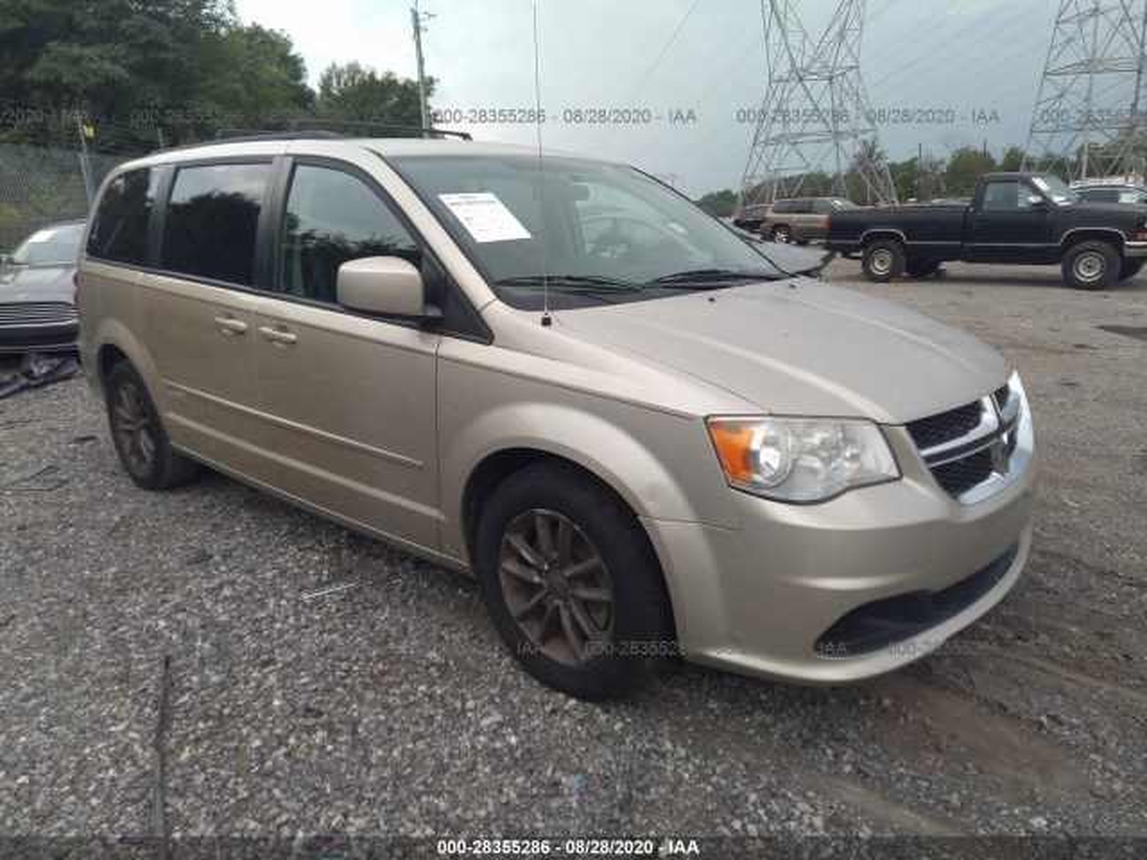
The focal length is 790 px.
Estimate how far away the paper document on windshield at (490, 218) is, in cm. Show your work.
Edges: (438, 196), (532, 237)
True span ~ 36.7 cm
Span in the image = sqrt((532 - 438)**2 + (237 - 196)**2) = 103 px
Depth = focal length * true span / span in the image = 790 * 36.7 / 103 = 281.5 cm
